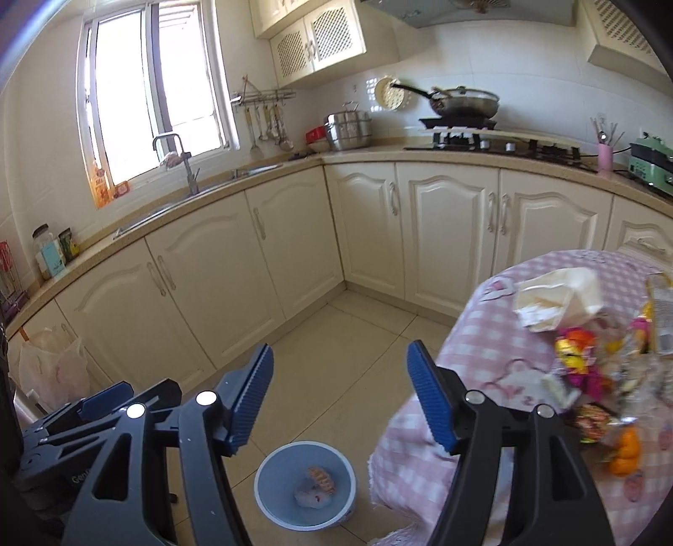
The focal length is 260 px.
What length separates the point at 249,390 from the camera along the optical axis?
85 mm

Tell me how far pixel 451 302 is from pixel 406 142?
97.7 cm

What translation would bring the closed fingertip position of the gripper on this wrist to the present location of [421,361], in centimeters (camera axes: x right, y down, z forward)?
(3.3, -0.3, -2.9)

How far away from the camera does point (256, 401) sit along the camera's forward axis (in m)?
0.089

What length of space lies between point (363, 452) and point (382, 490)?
0.640m

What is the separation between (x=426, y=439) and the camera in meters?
0.147

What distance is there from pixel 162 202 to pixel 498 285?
1.485 metres

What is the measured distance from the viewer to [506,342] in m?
0.188

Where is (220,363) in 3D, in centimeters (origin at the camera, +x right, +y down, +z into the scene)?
(-53.2, 36.9, 103.1)

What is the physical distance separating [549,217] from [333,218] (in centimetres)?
99.6

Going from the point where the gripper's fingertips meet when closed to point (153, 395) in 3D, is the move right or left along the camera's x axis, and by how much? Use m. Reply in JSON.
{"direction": "left", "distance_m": 0.109}

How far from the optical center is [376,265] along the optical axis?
50.07 inches

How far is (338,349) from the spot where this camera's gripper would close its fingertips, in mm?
1064

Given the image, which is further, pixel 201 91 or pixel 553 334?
pixel 201 91

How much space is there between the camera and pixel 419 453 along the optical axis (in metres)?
0.145

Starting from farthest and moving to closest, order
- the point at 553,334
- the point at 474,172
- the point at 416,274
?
the point at 416,274, the point at 474,172, the point at 553,334

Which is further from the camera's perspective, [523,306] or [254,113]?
[254,113]

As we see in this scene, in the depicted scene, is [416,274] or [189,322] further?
[416,274]

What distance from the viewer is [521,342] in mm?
182

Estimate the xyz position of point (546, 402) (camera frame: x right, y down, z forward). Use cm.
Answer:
(15.1, 8.9, 12.9)

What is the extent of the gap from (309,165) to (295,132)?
71.6cm

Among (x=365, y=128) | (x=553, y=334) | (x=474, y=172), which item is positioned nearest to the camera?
(x=553, y=334)

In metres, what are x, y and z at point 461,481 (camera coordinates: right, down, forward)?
(0.029, 0.048, 0.043)

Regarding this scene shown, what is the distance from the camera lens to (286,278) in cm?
119.8

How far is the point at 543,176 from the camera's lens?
0.548 metres

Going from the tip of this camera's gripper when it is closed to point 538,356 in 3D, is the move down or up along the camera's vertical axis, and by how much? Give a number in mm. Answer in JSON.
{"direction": "down", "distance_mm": 28}

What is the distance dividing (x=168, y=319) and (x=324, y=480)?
2.558ft
